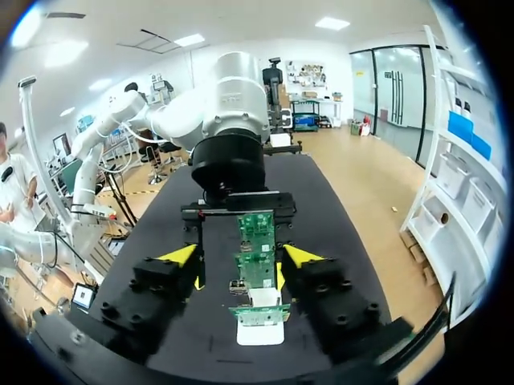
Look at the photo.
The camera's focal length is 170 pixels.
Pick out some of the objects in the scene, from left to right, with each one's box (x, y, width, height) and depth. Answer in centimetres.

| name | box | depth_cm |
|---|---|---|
| black tripod | [105, 165, 33, 63] | 133.0 |
| green circuit board | [229, 304, 61, 22] | 15.7 |
| green circuit board | [235, 213, 40, 76] | 21.6 |
| tool pegboard | [285, 61, 42, 27] | 317.8 |
| blue storage bin | [295, 116, 20, 9] | 349.5 |

